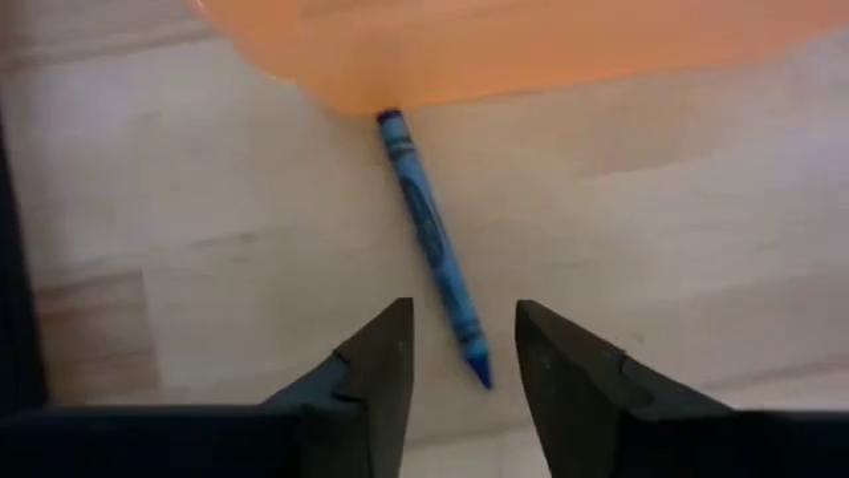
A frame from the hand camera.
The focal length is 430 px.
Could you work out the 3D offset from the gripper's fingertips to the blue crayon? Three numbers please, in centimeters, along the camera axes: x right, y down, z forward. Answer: [-2.0, -5.2, 2.7]
